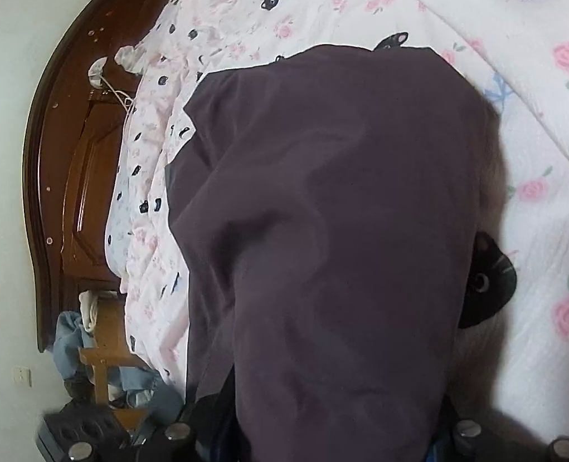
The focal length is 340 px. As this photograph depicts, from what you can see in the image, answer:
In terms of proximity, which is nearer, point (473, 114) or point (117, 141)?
point (473, 114)

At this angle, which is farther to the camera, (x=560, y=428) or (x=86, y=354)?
(x=86, y=354)

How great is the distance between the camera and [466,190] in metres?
0.083

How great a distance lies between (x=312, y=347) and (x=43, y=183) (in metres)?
1.408

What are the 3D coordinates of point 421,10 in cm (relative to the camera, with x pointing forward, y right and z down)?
(12.4, 5.8, -10.4)

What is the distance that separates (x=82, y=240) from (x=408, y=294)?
131.7cm

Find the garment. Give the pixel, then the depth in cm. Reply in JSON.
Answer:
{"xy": [331, 246], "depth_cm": 8.0}

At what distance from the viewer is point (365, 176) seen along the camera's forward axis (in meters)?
0.083

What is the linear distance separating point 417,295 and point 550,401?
0.047 meters

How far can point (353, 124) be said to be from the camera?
0.088m

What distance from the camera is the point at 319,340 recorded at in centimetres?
7.7

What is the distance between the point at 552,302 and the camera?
0.065 metres

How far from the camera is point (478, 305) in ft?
0.280

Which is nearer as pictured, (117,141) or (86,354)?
(86,354)

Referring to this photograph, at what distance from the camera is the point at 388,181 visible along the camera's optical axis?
0.082 metres

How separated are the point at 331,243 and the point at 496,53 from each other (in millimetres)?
87

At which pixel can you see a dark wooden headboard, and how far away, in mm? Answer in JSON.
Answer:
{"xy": [69, 191], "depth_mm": 1114}

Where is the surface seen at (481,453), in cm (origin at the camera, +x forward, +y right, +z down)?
(5.7, 4.5, 5.1)

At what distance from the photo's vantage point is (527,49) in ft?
0.251
